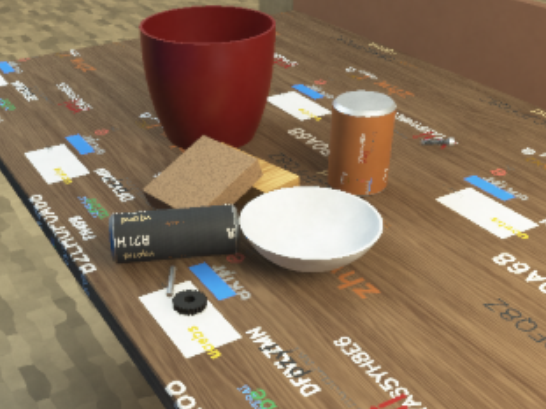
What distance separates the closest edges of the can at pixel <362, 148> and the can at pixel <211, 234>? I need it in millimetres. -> 162 mm
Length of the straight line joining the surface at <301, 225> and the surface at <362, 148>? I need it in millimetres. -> 121 mm
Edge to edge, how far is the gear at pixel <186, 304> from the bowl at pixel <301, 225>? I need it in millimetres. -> 71 mm
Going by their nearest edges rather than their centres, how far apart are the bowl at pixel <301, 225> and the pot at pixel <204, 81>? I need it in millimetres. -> 184 mm
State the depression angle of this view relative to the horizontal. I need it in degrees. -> 29 degrees
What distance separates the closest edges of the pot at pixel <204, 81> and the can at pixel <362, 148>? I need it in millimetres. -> 122 mm
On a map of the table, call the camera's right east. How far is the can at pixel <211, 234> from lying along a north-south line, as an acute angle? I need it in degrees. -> 79 degrees
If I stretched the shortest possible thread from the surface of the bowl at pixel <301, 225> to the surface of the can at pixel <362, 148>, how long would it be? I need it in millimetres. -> 62 mm
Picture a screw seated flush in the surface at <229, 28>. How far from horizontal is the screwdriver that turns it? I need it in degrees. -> 2 degrees
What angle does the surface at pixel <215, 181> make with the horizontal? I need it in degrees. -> 22 degrees
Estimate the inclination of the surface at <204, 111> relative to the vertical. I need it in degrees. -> 11 degrees
